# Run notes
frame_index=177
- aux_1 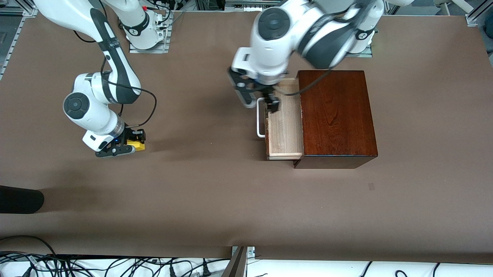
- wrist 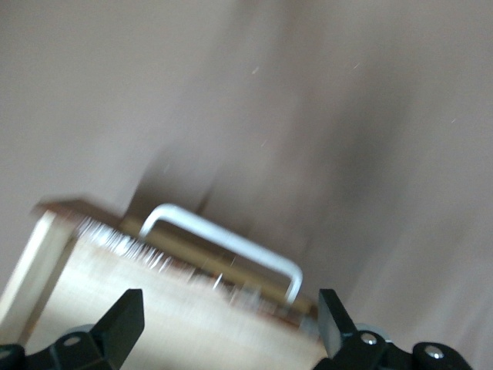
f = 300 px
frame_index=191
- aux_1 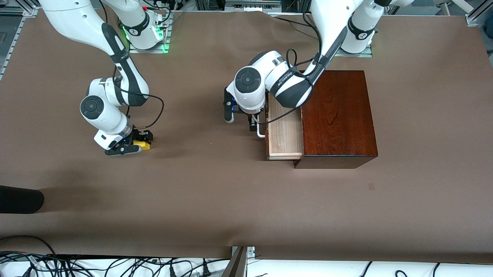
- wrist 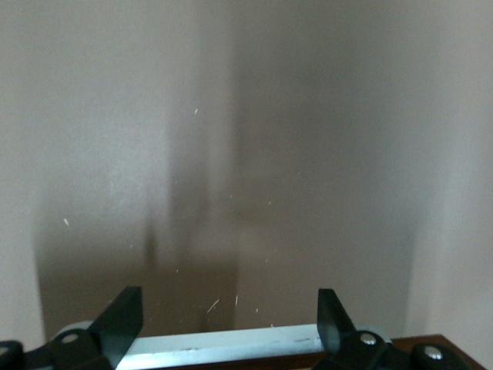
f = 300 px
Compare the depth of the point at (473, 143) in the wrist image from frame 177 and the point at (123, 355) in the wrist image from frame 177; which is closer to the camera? The point at (123, 355) in the wrist image from frame 177, by the look of it.
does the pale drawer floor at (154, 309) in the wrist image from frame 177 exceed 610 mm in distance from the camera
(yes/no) no
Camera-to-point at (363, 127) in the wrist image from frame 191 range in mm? 279 mm.
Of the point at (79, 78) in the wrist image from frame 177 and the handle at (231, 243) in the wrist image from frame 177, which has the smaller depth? the handle at (231, 243) in the wrist image from frame 177
